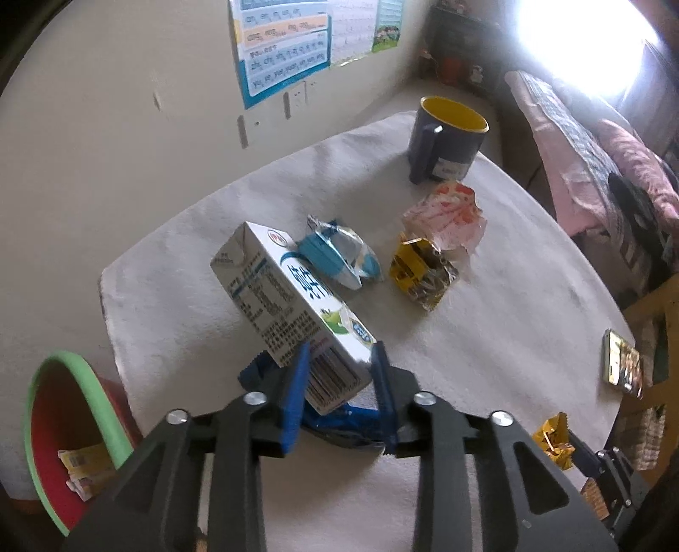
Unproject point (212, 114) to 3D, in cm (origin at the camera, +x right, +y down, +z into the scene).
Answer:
(-24.8, -33.4, 38.3)

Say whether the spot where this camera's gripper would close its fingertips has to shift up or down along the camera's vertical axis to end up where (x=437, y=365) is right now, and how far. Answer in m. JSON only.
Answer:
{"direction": "down", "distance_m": 0.028}

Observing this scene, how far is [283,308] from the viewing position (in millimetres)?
126

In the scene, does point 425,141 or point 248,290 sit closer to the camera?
point 248,290

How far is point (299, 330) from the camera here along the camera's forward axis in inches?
4.86

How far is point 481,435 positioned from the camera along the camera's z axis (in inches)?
2.51

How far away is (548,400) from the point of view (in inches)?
6.79

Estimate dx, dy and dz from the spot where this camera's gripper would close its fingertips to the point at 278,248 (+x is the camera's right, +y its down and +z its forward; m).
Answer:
(-0.034, -0.056, 0.010)

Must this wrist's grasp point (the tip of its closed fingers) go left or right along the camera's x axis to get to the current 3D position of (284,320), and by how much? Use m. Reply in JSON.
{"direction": "left", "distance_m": 0.027}

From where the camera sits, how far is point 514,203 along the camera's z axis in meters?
0.280

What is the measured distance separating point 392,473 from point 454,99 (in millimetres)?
2091

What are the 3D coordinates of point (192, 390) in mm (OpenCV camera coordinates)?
(-116, 81, 169)

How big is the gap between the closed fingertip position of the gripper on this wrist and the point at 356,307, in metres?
0.080

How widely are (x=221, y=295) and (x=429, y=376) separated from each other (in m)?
0.182

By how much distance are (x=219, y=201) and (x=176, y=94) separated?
0.271 meters

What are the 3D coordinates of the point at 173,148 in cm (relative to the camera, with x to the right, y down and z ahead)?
(-29.5, -24.4, 34.5)

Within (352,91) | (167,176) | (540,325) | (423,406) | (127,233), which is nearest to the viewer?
(423,406)

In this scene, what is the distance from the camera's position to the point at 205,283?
20.9 centimetres

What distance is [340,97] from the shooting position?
0.783 meters

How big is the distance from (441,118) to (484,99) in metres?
2.129

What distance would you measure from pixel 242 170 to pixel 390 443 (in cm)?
64.3

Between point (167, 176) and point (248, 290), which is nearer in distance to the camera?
point (248, 290)

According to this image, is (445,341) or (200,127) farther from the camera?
(200,127)

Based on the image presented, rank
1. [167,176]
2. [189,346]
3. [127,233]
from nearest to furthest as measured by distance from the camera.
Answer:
[189,346] → [127,233] → [167,176]

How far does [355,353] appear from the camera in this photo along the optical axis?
0.392 ft

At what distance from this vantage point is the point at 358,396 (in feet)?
0.582

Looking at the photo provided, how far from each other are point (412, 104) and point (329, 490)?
1.728m
